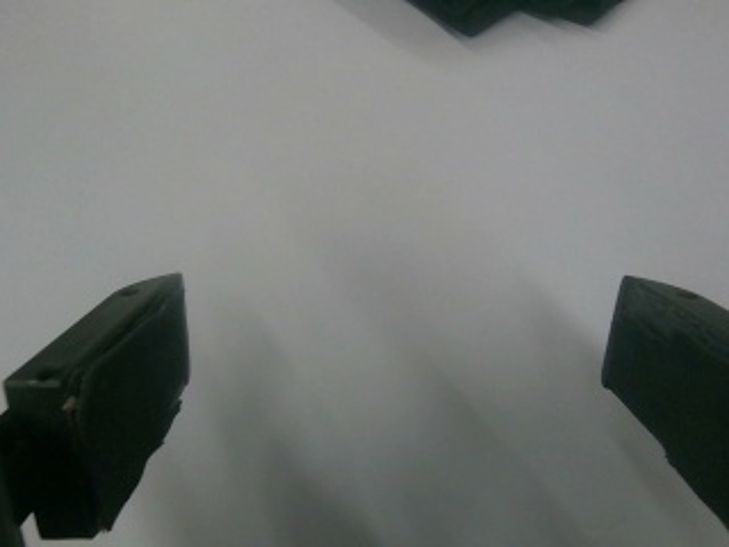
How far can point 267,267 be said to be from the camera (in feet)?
0.486

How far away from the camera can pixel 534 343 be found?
0.454 feet

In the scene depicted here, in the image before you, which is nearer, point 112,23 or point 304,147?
point 304,147

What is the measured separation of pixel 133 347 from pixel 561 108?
0.174 metres

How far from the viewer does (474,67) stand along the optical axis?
198 mm

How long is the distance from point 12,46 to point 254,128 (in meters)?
0.116

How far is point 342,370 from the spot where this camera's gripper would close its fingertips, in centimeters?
3.0

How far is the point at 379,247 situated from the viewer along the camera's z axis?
0.502ft

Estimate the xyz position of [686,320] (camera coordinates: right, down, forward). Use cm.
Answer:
(4.7, 0.7, 7.4)

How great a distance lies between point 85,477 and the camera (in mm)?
60

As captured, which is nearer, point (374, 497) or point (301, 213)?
point (374, 497)

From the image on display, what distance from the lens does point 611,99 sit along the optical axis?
190 mm

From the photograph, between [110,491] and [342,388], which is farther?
[342,388]

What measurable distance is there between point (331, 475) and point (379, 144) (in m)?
0.110

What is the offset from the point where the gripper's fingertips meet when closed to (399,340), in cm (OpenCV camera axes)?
(0.5, 1.2, 2.5)

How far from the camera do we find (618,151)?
0.579 ft

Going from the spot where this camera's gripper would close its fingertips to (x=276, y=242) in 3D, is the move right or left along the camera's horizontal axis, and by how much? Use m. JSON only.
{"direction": "left", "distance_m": 0.032}

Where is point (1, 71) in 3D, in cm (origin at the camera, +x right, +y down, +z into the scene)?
(-14.5, -8.0, 19.0)

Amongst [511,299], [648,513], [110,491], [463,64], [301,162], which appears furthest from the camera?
[463,64]

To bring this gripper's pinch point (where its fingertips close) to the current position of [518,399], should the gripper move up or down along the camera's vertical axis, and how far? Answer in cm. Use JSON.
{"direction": "down", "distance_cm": 2.6}

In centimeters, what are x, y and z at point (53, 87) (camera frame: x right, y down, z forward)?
(-12.1, -7.2, 18.6)

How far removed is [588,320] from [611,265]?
0.85 inches

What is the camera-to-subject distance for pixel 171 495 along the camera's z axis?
0.115 m

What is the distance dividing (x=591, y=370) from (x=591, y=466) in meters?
0.025

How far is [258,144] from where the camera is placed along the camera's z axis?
0.174m

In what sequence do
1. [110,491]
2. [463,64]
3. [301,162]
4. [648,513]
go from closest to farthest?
[110,491]
[648,513]
[301,162]
[463,64]
